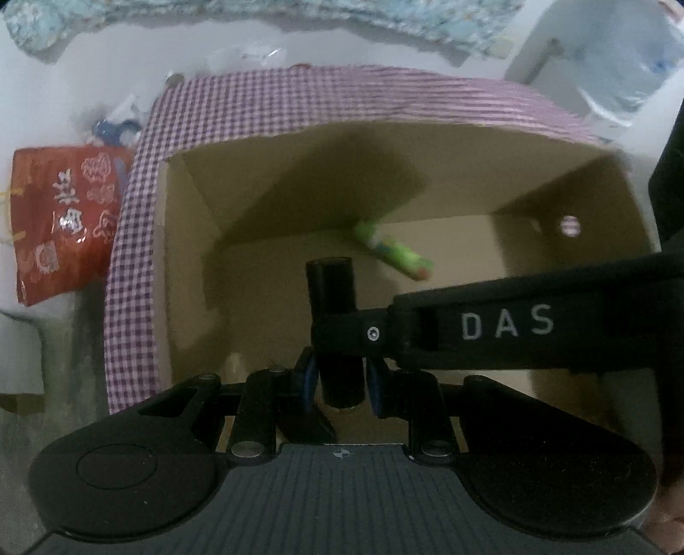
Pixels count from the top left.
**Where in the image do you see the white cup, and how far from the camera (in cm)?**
Not in the image.

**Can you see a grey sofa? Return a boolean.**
False

